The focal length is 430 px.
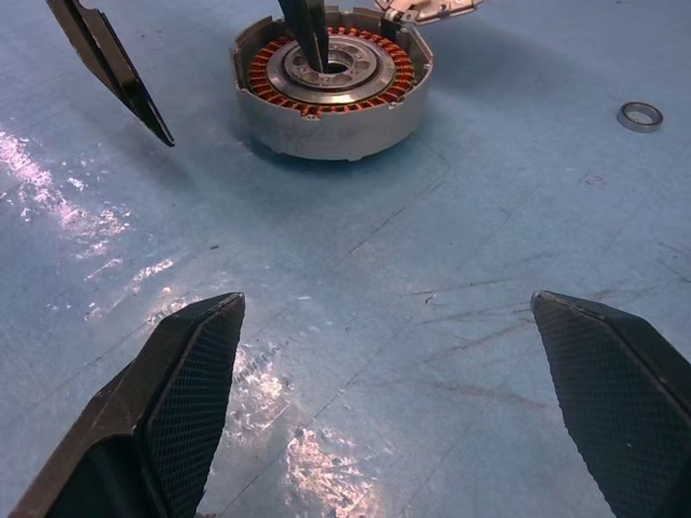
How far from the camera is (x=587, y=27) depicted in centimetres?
28.4

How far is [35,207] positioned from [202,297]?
0.096 m

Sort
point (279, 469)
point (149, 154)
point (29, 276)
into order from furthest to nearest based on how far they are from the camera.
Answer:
point (149, 154), point (29, 276), point (279, 469)

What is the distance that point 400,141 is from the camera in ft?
0.713

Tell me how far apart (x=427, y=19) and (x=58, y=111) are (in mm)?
199

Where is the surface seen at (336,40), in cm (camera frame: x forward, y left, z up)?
(21.7, 0.3, 11.2)

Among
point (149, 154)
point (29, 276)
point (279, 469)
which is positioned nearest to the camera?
point (279, 469)

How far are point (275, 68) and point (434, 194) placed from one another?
0.320ft

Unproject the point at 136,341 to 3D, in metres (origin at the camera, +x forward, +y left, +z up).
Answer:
(0.154, 0.074, -0.030)

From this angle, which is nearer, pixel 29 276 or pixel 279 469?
pixel 279 469

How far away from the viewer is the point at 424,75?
0.202 m

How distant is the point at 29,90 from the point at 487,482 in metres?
0.295

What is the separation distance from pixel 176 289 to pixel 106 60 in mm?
90

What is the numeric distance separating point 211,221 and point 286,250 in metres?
0.037

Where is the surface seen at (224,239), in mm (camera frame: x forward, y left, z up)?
(181, 50, 9)

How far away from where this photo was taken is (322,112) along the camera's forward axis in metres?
0.181

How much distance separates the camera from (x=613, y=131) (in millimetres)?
227

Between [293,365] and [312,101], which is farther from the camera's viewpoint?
[312,101]

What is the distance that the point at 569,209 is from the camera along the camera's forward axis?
0.638ft

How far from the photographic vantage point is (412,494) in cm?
13.0

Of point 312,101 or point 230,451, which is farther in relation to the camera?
point 312,101

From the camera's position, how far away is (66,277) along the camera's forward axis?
170mm

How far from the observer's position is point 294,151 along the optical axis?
0.641ft
